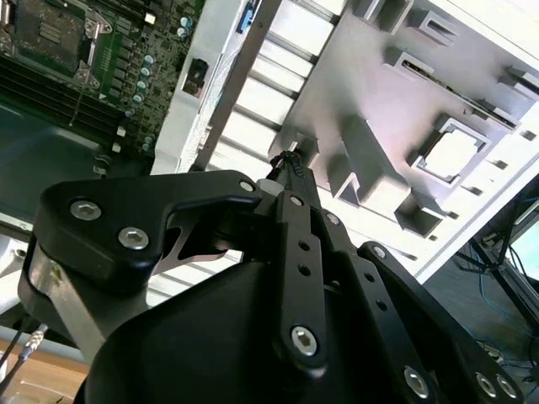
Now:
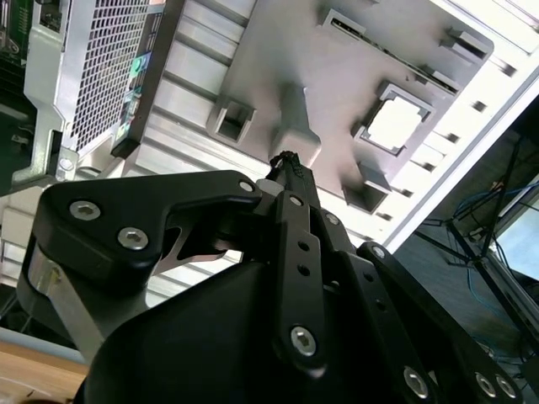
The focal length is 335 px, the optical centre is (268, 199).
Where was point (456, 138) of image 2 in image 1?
[505, 165]
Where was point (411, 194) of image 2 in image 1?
[457, 216]
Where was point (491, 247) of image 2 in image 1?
[506, 253]
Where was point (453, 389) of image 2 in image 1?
on the gripper
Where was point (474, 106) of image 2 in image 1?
[524, 135]
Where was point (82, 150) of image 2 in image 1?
hidden
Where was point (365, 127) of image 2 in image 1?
[423, 157]
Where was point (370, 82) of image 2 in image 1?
[429, 115]
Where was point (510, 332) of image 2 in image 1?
[520, 336]
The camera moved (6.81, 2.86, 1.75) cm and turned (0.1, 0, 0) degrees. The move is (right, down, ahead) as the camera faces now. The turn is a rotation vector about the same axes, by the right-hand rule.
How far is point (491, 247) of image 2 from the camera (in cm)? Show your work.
Match in image 1: (506, 253)
Lens distortion: small
Without the rotation = (506, 253) rotated by (-0.1, 0, 0) degrees = (506, 254)
Shift in x = 506 - 491 = 15 px
Pixels from centre = 506 - 268 = 238 px
Depth = (focal length * move right - pixels from centre * move ahead) / shift = (335 * 6.81 - 238 * 1.75) / 15 = (2281.35 - 416.5) / 15 = 1864.85 / 15 = 124.3 cm
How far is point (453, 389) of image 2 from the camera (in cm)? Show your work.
Match in image 1: it moves with the camera, so can't triangulate
Depth: about 8.2 cm
